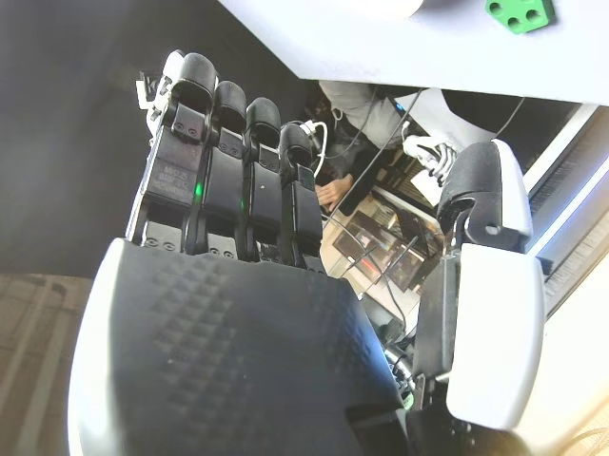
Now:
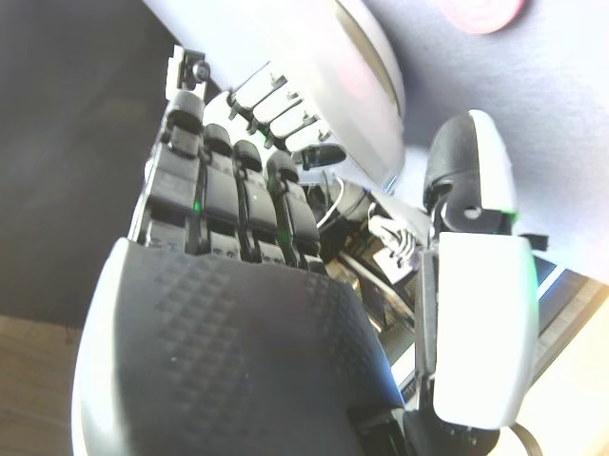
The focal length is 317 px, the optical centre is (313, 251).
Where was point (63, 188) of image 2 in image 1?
[98, 146]
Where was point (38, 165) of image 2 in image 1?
[71, 125]
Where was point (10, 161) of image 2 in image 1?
[46, 124]
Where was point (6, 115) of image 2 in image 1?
[31, 77]
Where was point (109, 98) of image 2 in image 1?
[123, 44]
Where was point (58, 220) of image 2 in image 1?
[101, 179]
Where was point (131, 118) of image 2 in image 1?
[148, 63]
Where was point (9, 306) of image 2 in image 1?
[75, 266]
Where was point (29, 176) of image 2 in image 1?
[65, 137]
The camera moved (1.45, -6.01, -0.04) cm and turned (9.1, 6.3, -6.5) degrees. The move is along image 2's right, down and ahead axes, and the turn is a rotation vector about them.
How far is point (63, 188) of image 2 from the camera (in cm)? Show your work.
Match in image 1: (98, 146)
Lens distortion: too large to triangulate
Depth by eye ≈ 85.2 cm
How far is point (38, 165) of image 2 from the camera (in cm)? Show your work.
Match in image 1: (71, 125)
Lens distortion: too large to triangulate
Depth by eye ≈ 78.2 cm
